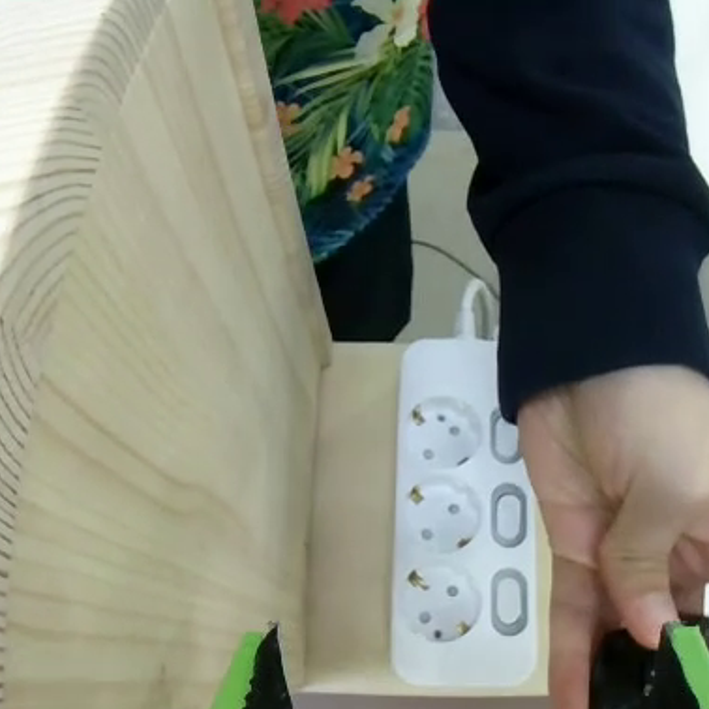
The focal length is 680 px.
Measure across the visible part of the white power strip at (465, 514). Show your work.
Real span ≈ 17.9 cm
Edge pixels: (465, 340), (465, 687)
Apparent span = 687 - 340 = 347 px
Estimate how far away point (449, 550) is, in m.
0.323
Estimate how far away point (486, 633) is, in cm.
31.2
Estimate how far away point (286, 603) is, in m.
0.305
